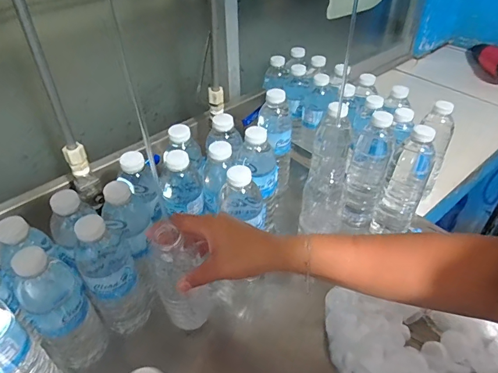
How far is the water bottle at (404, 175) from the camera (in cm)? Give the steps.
Endpoints: (429, 126), (384, 233)
Real size ≈ 18.5 cm
Size in the image = √((429 − 384)² + (233 − 126)²) = 116 px
Focal length ≈ 380 px
Distance = focal length × real size ÷ size in the image = 380 × 18.5 ÷ 116 = 60.6 cm
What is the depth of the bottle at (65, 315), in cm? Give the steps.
Endpoints: (23, 247), (87, 367)
Real size ≈ 16.1 cm
Size in the image = √((87 − 23)² + (367 − 247)²) = 136 px
Distance = focal length × real size ÷ size in the image = 380 × 16.1 ÷ 136 = 45.0 cm
